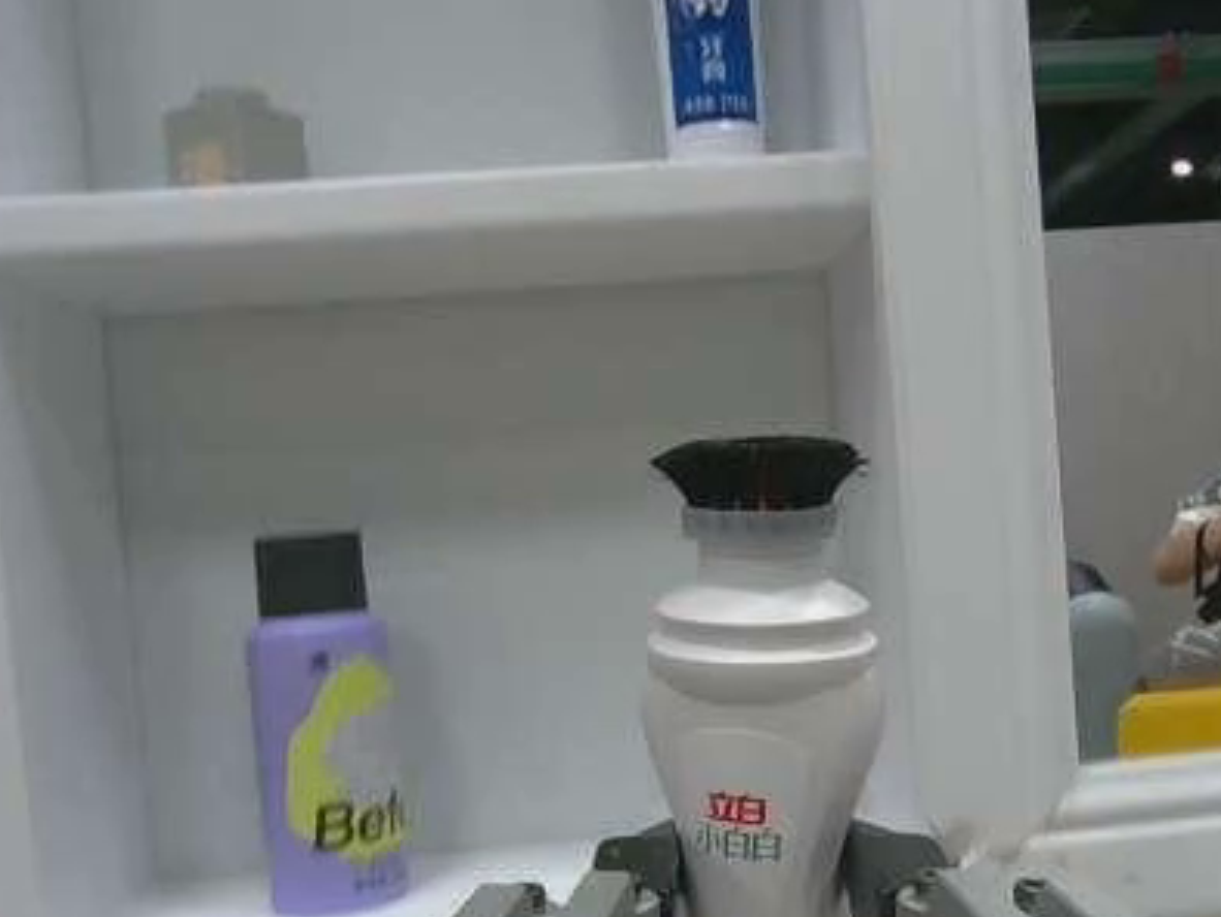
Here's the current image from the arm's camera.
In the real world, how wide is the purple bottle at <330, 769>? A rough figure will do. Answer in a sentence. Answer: My estimate is 0.04 meters.
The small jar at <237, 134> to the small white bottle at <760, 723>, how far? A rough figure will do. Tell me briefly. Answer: Around 0.29 meters.
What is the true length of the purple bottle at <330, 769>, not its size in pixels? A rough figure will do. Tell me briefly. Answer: Around 0.12 meters, longest side.
